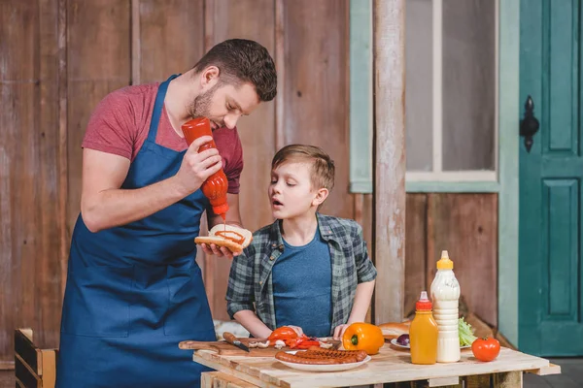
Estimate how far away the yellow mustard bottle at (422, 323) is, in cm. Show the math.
Edges: (423, 290), (423, 364)
Actual size ≈ 21.7 cm
Size in pixels = 364 - 290 = 74 px
Focal length ≈ 1400 px
Distance = focal length * actual size / size in pixels = 1400 * 21.7 / 74 = 410.5 cm
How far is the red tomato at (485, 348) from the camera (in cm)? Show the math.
Edges: (471, 347), (500, 347)
Actual size ≈ 8.9 cm
Size in pixels = 500 - 471 = 29 px
Distance = focal length * actual size / size in pixels = 1400 * 8.9 / 29 = 429.7 cm
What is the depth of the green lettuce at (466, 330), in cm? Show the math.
Edges: (463, 317), (466, 346)
Actual size ≈ 9.7 cm
Size in pixels = sqrt((466 - 463)^2 + (346 - 317)^2) = 29 px
Distance = focal length * actual size / size in pixels = 1400 * 9.7 / 29 = 468.3 cm
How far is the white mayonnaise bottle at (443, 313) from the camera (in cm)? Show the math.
Edges: (445, 250), (444, 362)
Actual size ≈ 34.1 cm
Size in pixels = sqrt((445 - 444)^2 + (362 - 250)^2) = 112 px
Distance = focal length * actual size / size in pixels = 1400 * 34.1 / 112 = 426.2 cm
